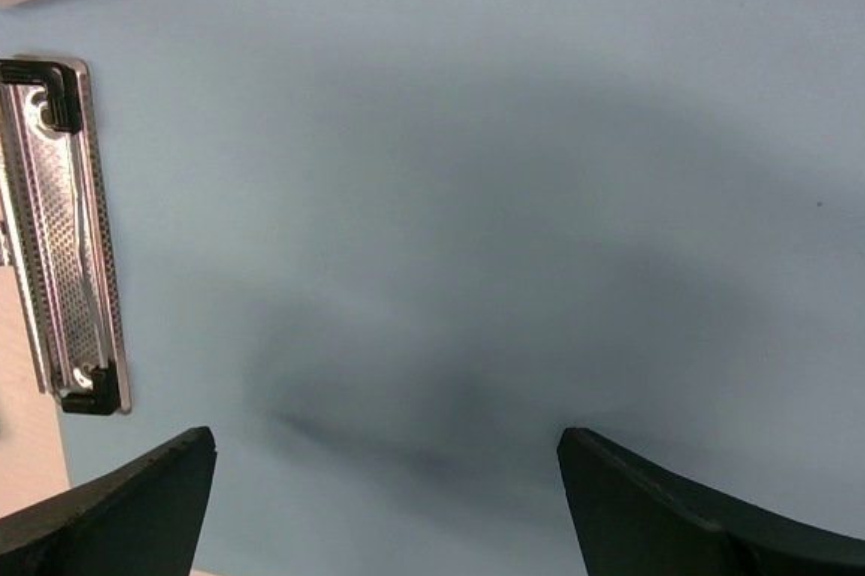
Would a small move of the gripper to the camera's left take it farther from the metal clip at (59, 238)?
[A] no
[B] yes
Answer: [A] no
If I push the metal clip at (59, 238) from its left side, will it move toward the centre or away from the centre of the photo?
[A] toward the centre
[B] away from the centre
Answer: [A] toward the centre
